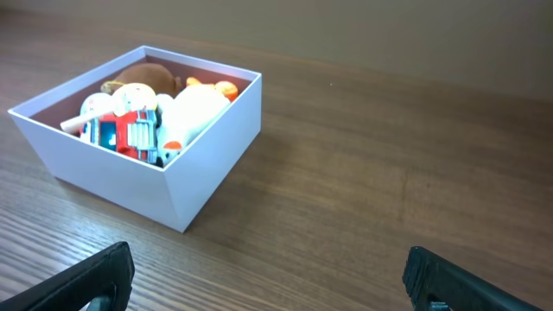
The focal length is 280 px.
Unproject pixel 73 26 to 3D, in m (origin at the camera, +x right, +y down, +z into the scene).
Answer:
(-0.510, -0.327, 0.708)

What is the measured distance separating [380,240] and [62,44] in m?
0.75

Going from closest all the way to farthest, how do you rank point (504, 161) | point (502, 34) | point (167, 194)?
1. point (167, 194)
2. point (504, 161)
3. point (502, 34)

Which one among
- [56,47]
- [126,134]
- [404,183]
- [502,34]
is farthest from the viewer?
[56,47]

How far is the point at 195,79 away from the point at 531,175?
48.0 cm

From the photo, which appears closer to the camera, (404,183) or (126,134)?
(126,134)

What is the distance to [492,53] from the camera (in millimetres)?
512

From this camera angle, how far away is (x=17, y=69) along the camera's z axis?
1.725 ft

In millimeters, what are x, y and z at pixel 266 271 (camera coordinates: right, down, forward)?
(-7, 110, 262)

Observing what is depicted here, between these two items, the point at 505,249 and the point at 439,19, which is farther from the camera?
the point at 439,19

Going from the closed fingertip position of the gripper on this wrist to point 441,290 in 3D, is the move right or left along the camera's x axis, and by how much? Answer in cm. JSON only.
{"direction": "right", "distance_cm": 4.6}

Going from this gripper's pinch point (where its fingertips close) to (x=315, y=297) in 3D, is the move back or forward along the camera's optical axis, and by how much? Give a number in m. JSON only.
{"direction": "forward", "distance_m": 0.152}

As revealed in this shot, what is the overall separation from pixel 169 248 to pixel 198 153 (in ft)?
0.32

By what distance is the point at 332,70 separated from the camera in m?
0.58

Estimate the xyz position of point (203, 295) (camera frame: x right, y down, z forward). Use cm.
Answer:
(-6.2, 12.3, 24.4)

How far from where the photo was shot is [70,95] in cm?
32.0

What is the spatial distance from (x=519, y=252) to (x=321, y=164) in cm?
22.8

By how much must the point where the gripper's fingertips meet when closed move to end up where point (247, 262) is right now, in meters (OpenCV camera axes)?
(-0.025, 0.068, 0.173)

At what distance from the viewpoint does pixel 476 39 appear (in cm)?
50.5

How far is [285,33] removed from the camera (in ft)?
1.98

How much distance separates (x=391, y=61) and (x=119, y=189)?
0.54 meters

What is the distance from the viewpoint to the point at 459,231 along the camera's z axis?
30.5cm

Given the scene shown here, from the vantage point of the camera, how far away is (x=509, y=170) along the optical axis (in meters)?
0.38

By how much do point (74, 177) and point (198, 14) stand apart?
1.556 feet

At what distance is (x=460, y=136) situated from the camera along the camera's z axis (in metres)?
0.44

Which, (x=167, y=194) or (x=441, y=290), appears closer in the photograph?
(x=441, y=290)

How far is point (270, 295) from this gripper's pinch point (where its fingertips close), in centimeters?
17.6
